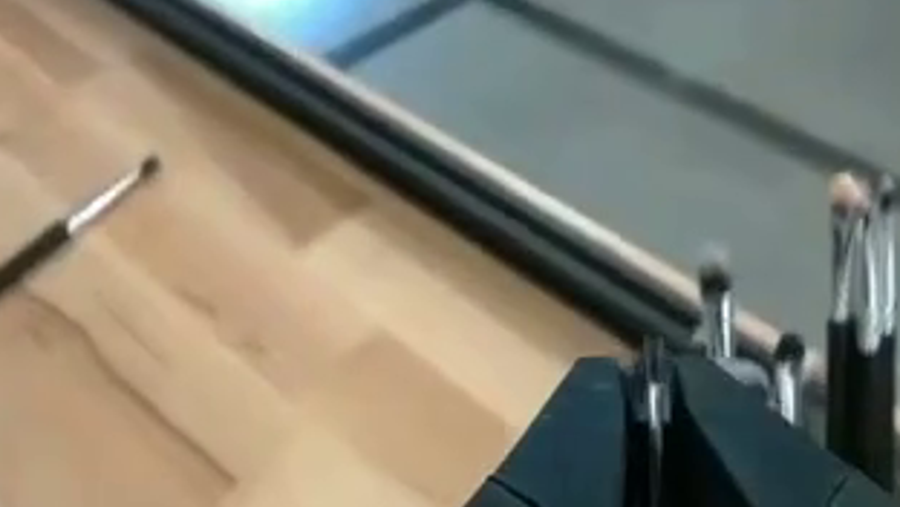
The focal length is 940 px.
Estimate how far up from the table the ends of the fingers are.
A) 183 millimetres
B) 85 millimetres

A) 183 millimetres

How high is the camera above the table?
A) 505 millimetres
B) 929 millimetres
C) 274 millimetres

C) 274 millimetres

